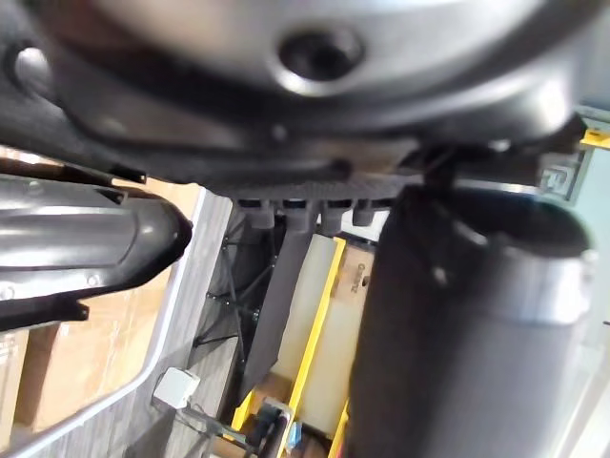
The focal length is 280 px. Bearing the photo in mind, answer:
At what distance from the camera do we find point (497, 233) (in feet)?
0.149

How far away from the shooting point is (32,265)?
269 mm

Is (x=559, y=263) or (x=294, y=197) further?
(x=294, y=197)

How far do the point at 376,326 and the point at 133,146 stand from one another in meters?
0.060

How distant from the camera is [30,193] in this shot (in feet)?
0.819

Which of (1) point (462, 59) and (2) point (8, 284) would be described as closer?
(1) point (462, 59)

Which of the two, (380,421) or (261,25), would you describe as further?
(380,421)

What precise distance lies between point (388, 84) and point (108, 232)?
39.1cm

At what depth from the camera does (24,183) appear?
0.799ft

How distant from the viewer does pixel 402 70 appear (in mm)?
41

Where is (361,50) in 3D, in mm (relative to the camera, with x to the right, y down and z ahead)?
(6, -27, 39)

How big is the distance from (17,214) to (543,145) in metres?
0.358

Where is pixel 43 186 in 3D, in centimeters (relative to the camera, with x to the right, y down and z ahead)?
(-25.2, -5.3, 25.9)

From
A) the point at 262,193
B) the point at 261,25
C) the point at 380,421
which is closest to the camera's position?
the point at 261,25

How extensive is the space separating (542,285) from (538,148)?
25 mm

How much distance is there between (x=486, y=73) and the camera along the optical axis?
1.61 inches

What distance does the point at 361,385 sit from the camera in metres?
0.068

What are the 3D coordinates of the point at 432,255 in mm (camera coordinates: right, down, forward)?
(20, 2, 51)

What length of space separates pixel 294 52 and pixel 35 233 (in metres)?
0.341

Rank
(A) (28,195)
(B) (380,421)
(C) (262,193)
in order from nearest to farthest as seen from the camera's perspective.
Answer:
(B) (380,421) < (C) (262,193) < (A) (28,195)

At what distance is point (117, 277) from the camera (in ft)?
1.222

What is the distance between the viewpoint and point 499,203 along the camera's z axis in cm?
5.0

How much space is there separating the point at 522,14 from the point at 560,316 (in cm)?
4.3
